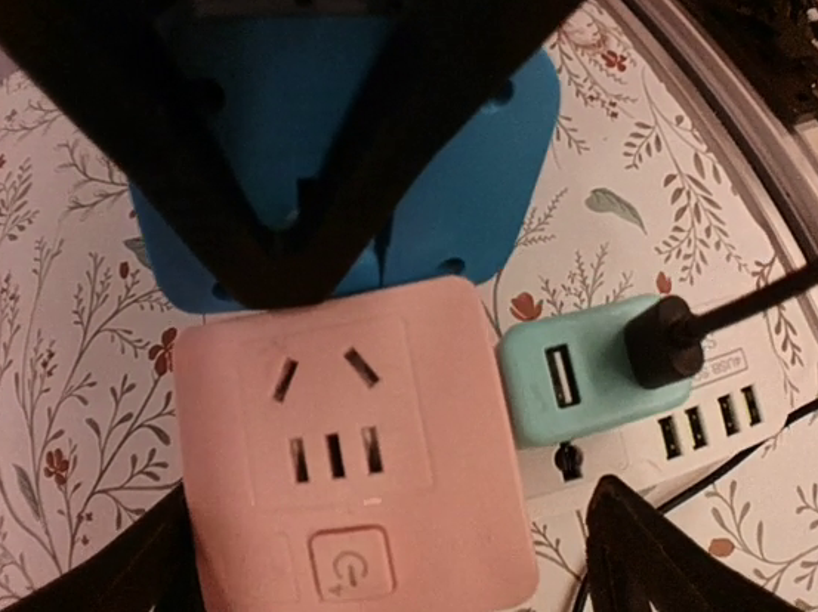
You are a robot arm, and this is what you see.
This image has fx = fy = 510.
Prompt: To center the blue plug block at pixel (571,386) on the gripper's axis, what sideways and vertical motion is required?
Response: 33 mm right, 24 mm up

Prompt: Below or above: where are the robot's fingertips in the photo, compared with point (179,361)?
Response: below

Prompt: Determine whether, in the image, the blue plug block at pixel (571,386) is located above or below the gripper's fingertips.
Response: above

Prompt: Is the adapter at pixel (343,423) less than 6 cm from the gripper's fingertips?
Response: yes

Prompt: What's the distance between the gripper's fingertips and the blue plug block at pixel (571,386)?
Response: 42 mm

